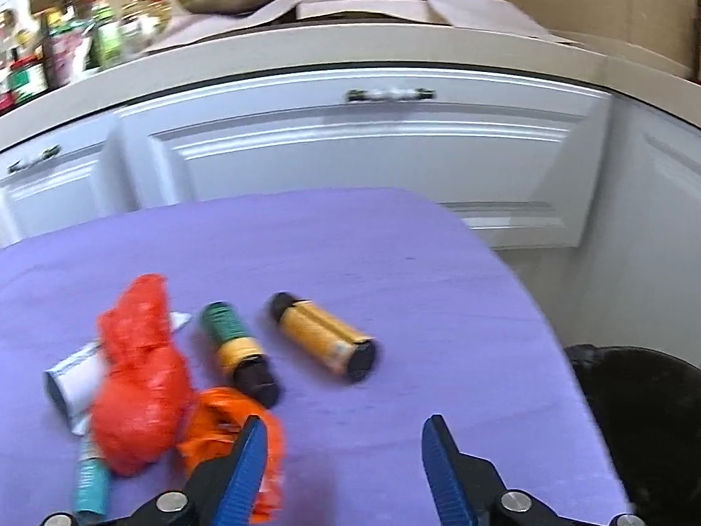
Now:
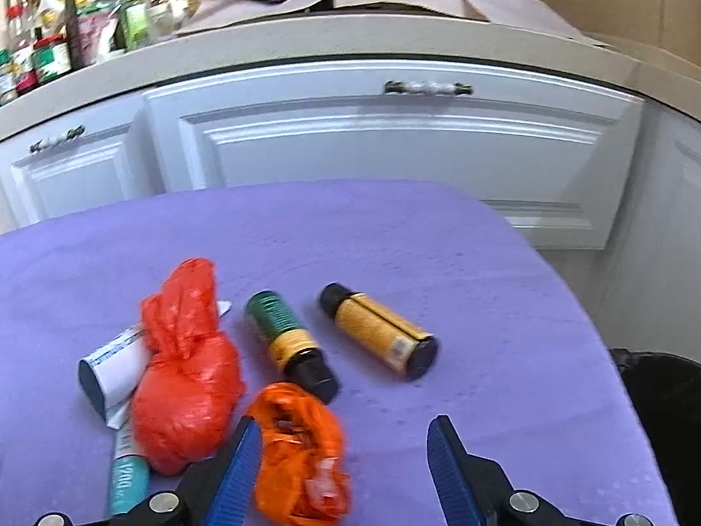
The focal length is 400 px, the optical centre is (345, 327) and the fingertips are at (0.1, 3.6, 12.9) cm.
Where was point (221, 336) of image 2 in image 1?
[170, 346]
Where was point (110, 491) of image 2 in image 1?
[74, 492]
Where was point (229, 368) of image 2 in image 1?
[176, 376]
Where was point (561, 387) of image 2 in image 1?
[505, 384]
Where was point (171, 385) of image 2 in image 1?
[124, 392]
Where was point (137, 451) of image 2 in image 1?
[97, 454]
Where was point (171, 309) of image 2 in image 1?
[125, 322]
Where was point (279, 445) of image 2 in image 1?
[213, 445]
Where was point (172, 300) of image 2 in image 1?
[125, 313]
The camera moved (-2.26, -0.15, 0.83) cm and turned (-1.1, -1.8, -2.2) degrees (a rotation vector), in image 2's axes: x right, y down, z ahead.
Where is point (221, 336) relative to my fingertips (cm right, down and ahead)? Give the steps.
Same point in image 1: (170, 346)
Lens distortion: too large to triangulate
Estimated depth ≈ 16.4 cm
Right of the camera ≈ -5.3 cm
Down from the camera ≈ 0.4 cm
From the fingertips = (right, down, depth) − fingertips = (-5.3, 0.4, 16.4) − (0.1, 3.6, 12.9) = (-5.4, -3.2, 3.5) cm
Between the fingers? no
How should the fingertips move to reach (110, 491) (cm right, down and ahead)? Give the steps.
Same point in image 1: (74, 492)
Lens distortion: too large to triangulate
Estimated depth ≈ 13.5 cm
Right of the camera ≈ -9.8 cm
Down from the camera ≈ 6.8 cm
From the fingertips = (right, down, depth) − fingertips = (-9.8, 6.8, 13.5) − (0.1, 3.6, 12.9) = (-9.9, 3.2, 0.6) cm
Between the fingers? no
